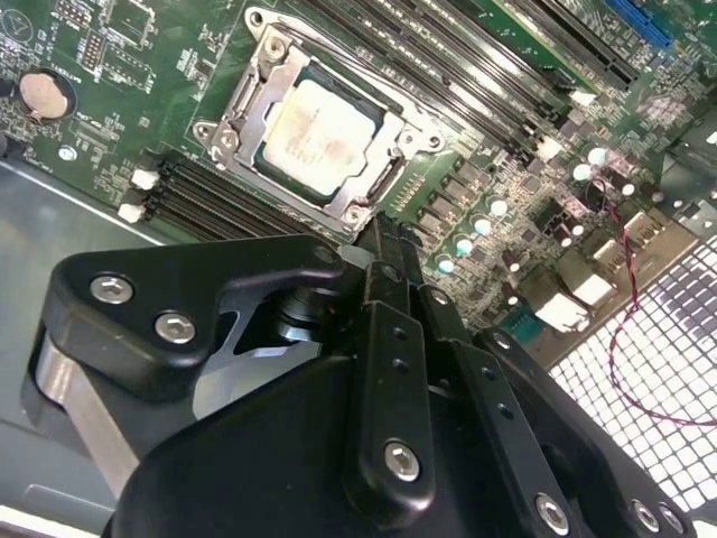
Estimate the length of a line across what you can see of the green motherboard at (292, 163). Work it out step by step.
Physical size: about 31.0 cm
Edge pixels: (33, 163), (662, 163)
Size in pixels = 662 - 33 = 629 px
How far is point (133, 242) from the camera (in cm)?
22.5
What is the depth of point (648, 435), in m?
0.176
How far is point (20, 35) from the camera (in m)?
0.189
